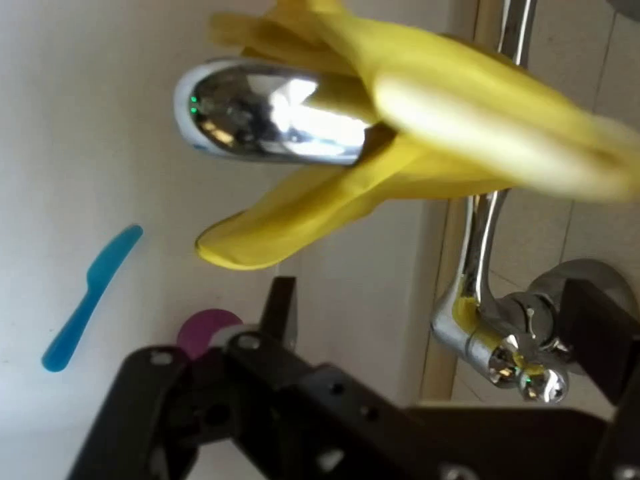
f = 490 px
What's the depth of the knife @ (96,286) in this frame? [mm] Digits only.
502
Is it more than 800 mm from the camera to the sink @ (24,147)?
No
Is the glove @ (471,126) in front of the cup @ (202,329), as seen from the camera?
Yes
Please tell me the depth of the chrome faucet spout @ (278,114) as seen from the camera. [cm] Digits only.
13.6
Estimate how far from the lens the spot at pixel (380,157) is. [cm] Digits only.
14.6
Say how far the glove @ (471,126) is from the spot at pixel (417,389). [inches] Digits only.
14.8
